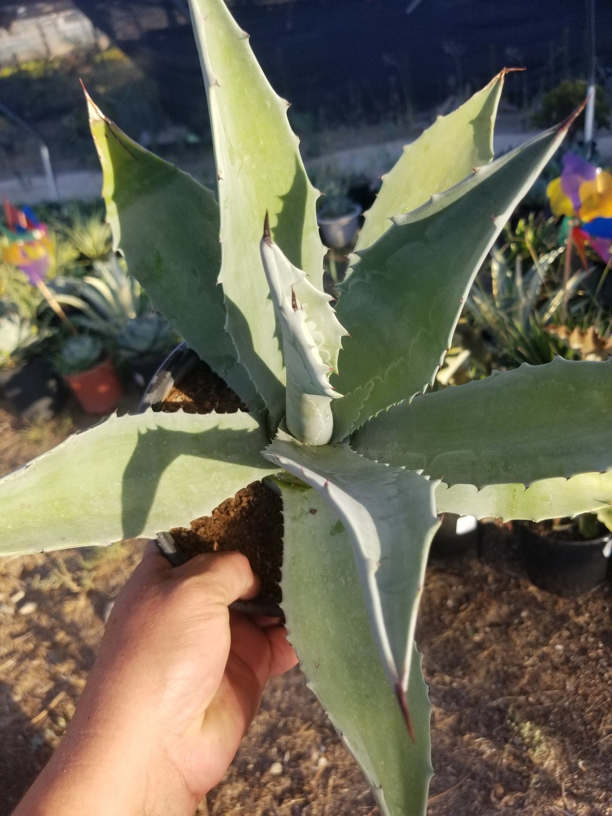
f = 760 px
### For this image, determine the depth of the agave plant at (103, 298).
Around 146.4cm

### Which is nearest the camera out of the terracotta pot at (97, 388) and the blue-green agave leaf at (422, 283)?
The blue-green agave leaf

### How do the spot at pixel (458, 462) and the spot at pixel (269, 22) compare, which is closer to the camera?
The spot at pixel (458, 462)

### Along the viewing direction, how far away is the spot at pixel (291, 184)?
Around 60.2cm

